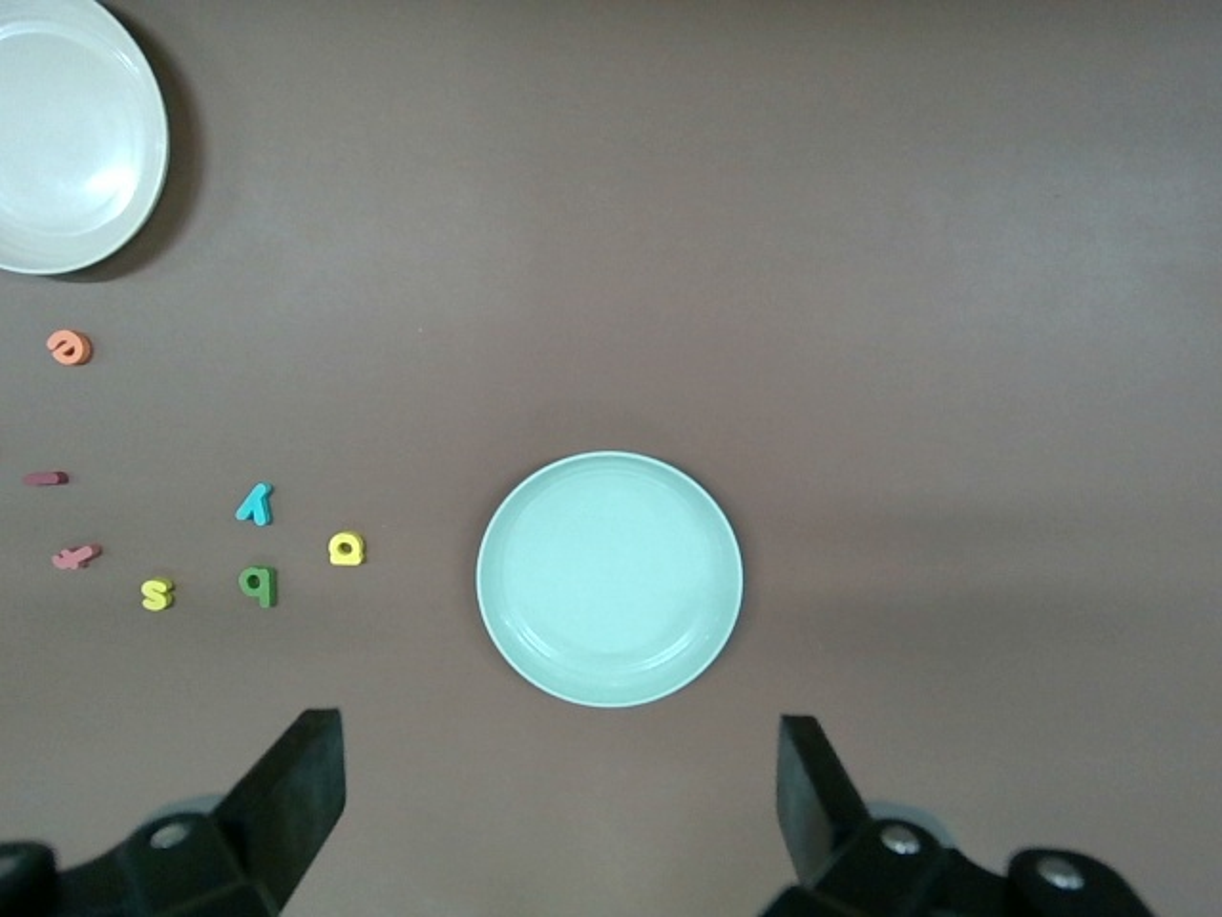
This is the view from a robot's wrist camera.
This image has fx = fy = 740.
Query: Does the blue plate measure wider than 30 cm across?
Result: nope
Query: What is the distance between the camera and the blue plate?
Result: around 57.2 cm
